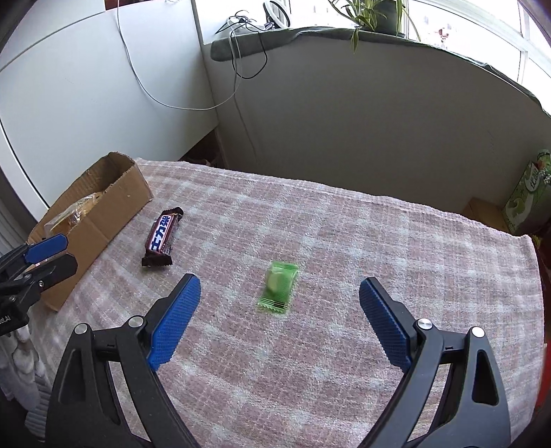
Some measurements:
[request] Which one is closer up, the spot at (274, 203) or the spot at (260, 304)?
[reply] The spot at (260, 304).
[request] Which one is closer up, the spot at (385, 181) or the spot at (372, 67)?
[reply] The spot at (372, 67).
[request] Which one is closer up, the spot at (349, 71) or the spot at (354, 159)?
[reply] The spot at (349, 71).
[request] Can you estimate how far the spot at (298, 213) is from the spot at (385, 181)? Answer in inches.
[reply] About 20.4 inches.
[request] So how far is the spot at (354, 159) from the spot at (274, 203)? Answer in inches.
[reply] About 18.6 inches.
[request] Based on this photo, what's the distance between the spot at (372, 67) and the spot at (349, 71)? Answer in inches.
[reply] About 2.6 inches.
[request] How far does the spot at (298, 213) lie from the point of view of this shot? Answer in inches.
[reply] About 9.4 inches.
